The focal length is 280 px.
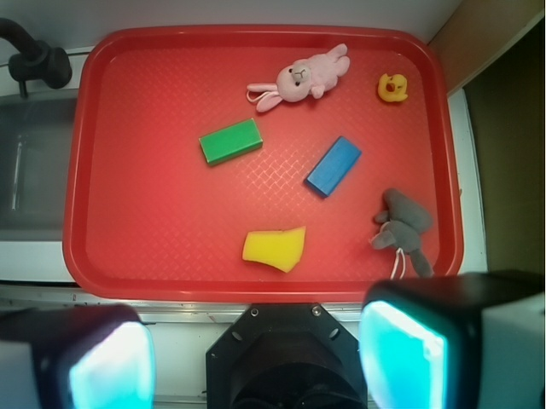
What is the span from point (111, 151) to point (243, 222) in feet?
0.536

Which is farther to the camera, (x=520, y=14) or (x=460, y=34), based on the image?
(x=460, y=34)

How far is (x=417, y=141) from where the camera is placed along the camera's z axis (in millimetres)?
307

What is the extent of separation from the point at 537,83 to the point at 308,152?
227 mm

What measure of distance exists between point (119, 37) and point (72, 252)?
0.797 ft

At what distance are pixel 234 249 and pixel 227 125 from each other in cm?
13.3

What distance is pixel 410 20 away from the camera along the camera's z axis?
0.294 m

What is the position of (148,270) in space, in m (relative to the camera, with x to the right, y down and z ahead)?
(-0.112, 0.063, 0.283)

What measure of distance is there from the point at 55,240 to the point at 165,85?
207 mm

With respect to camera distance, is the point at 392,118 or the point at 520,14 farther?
the point at 392,118

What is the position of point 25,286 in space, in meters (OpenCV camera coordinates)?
(-0.253, 0.084, 0.283)

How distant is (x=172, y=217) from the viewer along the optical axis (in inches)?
11.43

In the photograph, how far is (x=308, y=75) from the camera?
281 mm

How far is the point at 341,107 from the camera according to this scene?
1.017ft

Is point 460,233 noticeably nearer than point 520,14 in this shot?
No

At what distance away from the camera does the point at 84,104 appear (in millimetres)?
294

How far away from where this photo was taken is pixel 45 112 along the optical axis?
0.305 m

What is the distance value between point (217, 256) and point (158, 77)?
211 mm

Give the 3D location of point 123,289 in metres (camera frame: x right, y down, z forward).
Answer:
(-0.133, 0.079, 0.269)

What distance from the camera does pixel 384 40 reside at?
312 mm

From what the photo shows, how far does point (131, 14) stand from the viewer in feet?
0.940
